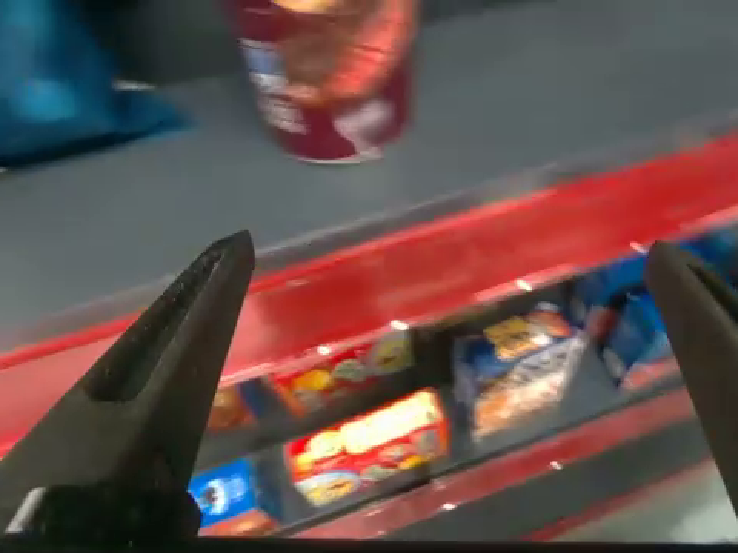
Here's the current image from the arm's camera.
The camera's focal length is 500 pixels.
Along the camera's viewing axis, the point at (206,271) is 11.0cm out.
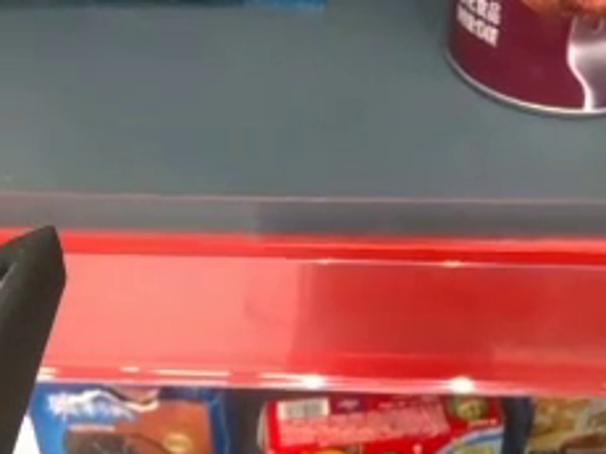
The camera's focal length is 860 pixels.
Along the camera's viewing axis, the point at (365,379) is 21.8cm out.
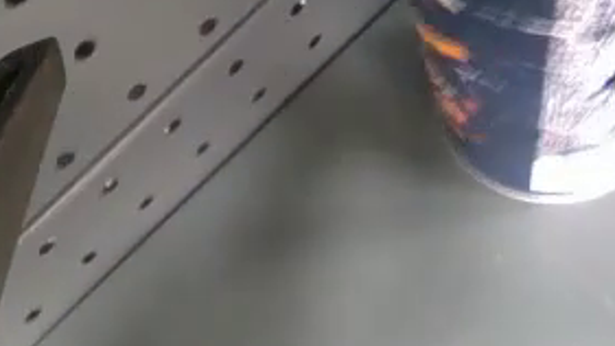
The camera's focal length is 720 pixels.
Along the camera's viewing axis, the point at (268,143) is 23.4cm out.
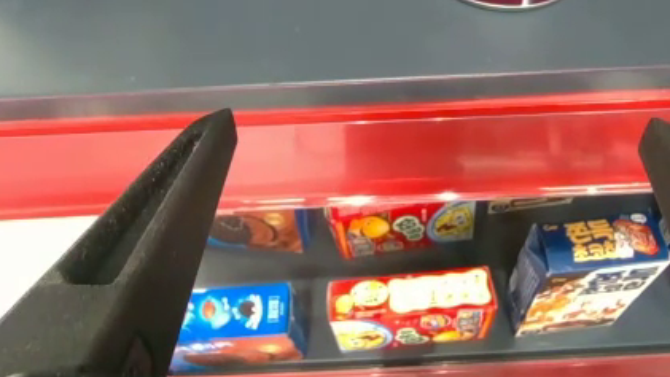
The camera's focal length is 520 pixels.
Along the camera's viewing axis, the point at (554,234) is 39.7cm out.
